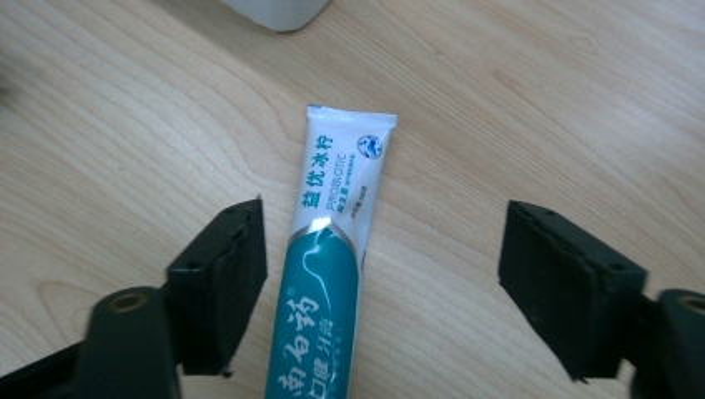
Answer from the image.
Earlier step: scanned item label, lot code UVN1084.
Which is farther out, pixel (521, 22) or the tube at pixel (333, 250)?
Answer: pixel (521, 22)
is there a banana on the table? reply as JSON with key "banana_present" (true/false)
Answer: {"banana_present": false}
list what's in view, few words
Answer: toothpaste tube, wood-grain tabletop, black gripper fingers, part of a white object at the top edge
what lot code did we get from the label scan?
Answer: UVN1084
how far pixel (162, 276) from the tube at pixel (333, 250)
I need it in cm. Leave out the unit.
Answer: 7.9
I'd like the distance from the camera to pixel (468, 128). I need it in cm. Leave out the unit.
Answer: 20.2
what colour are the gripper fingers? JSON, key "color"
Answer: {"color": "black"}
